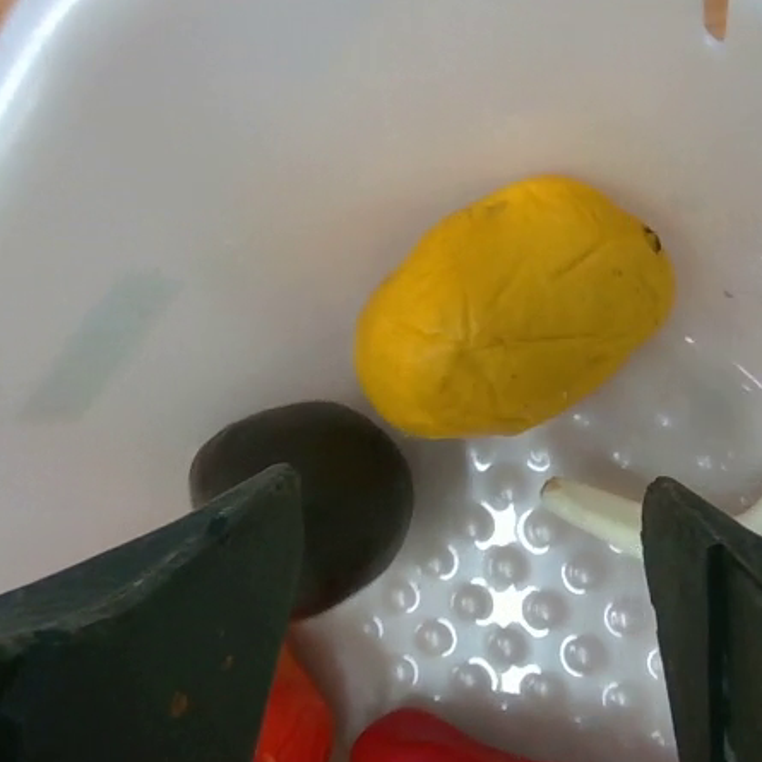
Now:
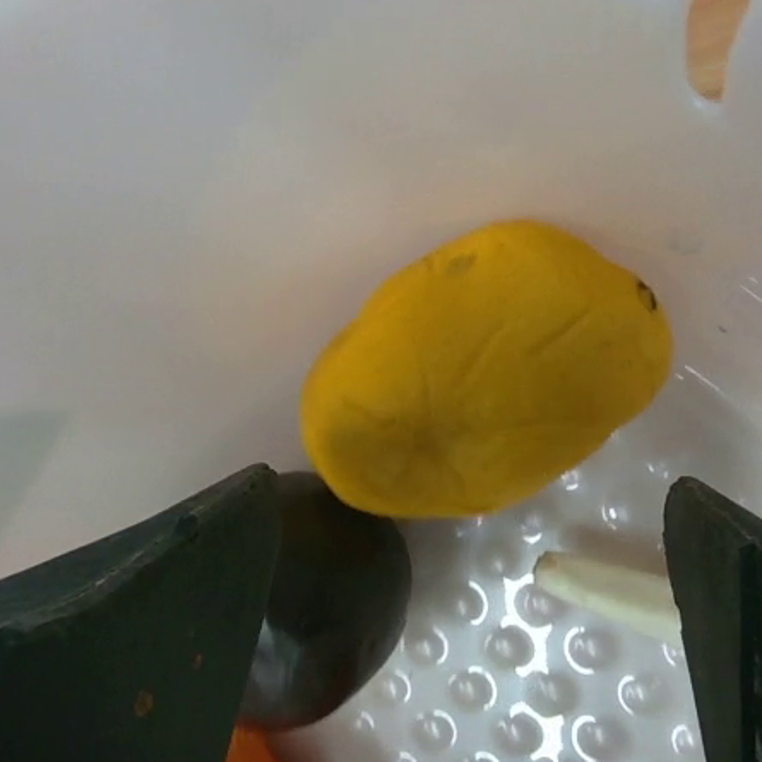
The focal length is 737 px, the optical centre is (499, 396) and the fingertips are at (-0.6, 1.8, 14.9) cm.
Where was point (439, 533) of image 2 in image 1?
[455, 456]
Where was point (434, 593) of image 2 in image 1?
[448, 512]
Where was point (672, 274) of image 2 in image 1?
[688, 244]
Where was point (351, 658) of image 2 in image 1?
[363, 559]
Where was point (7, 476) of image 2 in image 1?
[121, 336]
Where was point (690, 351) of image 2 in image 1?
[695, 312]
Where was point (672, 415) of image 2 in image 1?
[675, 371]
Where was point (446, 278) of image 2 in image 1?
[483, 220]
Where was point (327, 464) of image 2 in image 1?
[373, 386]
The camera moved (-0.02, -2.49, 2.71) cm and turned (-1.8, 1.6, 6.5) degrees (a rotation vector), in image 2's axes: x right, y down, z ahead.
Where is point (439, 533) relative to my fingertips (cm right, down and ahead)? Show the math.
Same point in image 1: (455, 456)
Lens distortion: small
With the camera's turn undone = (455, 456) rotated by (1.8, -1.6, -6.5) degrees = (440, 439)
Shift in y = 439 - 533 = -94 px
Pixels from centre = 439 - 396 = 43 px
Depth = (focal length * move down - pixels from centre * move ahead) / shift = (737 * (-2.49) - 43 * 2.71) / (-94) = (-1835.13 - 116.53) / (-94) = -1951.66 / (-94) = 20.8 cm
Right of the camera = (x - centre x) * depth / focal length = (439 - 499) * 20.8 / 737 = -1.7 cm
Down from the camera = (y - centre y) * depth / focal length = (533 - 396) * 20.8 / 737 = 3.9 cm
From the fingertips = (right, down, depth) - fingertips = (-1.7, 3.9, 20.8) - (-0.6, 1.8, 14.9) = (-1.1, 2.1, 5.9) cm
Between the fingers? no
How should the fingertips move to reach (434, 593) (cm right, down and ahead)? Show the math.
Same point in image 1: (448, 512)
Lens distortion: small
With the camera's turn undone = (448, 512) rotated by (1.8, -1.6, -6.5) degrees = (440, 495)
Shift in y = 495 - 593 = -98 px
Pixels from centre = 495 - 396 = 99 px
Depth = (focal length * move down - pixels from centre * move ahead) / shift = (737 * (-2.49) - 99 * 2.71) / (-98) = (-1835.13 - 268.29) / (-98) = -2103.42 / (-98) = 21.5 cm
Right of the camera = (x - centre x) * depth / focal length = (434 - 499) * 21.5 / 737 = -1.9 cm
Down from the camera = (y - centre y) * depth / focal length = (593 - 396) * 21.5 / 737 = 5.7 cm
From the fingertips = (right, down, depth) - fingertips = (-1.9, 5.7, 21.5) - (-0.6, 1.8, 14.9) = (-1.3, 3.9, 6.6) cm
Between the fingers? no
